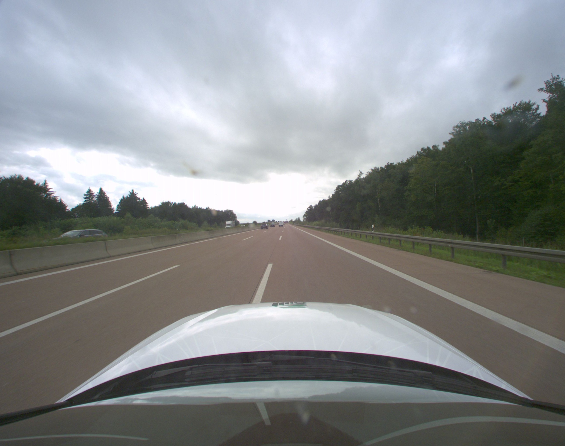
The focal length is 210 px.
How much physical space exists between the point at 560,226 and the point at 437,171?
36380 mm

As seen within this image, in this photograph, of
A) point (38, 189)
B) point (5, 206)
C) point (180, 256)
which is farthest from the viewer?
point (38, 189)

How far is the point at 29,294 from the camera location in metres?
4.78

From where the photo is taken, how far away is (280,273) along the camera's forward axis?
640cm

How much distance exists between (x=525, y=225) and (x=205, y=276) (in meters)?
43.9

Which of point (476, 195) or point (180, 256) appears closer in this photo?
point (180, 256)

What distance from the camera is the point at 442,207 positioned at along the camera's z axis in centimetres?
5849

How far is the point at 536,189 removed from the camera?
3435 cm

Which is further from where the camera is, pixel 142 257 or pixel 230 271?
pixel 142 257

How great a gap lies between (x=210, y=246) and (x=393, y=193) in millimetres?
69256

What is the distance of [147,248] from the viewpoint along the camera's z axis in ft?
43.4

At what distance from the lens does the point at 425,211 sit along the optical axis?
52.1 meters

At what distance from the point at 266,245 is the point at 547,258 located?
12.2 m

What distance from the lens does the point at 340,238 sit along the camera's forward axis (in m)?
19.5

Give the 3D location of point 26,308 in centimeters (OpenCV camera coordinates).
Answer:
(-486, 161, 396)

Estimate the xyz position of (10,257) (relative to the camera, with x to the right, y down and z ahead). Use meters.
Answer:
(-8.91, 1.14, 6.81)

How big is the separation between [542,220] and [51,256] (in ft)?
150

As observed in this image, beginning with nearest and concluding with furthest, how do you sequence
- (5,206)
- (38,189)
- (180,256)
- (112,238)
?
(180,256), (112,238), (5,206), (38,189)

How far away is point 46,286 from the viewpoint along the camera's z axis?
5.49m

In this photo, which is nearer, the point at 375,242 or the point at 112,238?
the point at 112,238

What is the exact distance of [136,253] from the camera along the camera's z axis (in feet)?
37.9

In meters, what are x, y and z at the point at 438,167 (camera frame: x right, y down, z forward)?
(38.31, -13.60, 53.39)

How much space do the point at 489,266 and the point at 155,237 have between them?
17.2 metres
